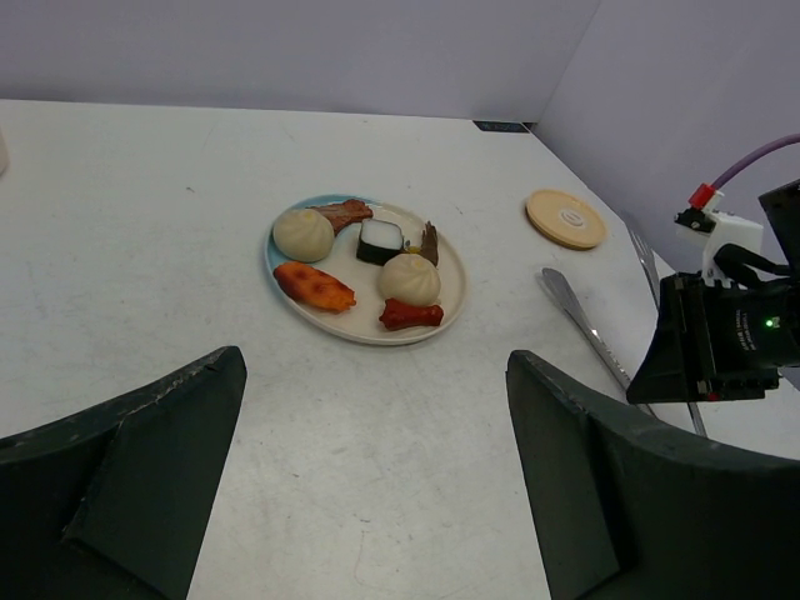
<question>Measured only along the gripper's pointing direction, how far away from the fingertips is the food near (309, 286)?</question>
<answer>Estimated 20.3 cm.</answer>
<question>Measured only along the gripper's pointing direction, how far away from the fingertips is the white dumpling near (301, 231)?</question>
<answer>Estimated 26.1 cm.</answer>
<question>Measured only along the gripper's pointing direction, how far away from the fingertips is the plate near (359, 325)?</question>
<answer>Estimated 18.5 cm.</answer>
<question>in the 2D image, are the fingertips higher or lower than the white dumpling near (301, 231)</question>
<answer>In the 2D image, the fingertips appear lower than the white dumpling near (301, 231).</answer>
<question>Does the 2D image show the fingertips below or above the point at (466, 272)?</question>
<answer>The fingertips appear below the point at (466, 272) in the 2D image.</answer>
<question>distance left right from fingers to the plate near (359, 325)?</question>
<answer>Roughly 2.4 cm to the left.</answer>
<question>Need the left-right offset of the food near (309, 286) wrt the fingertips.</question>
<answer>From here, 6.7 cm to the left.</answer>
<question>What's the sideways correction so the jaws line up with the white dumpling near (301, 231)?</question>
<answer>It comes to 7.9 cm to the left.</answer>
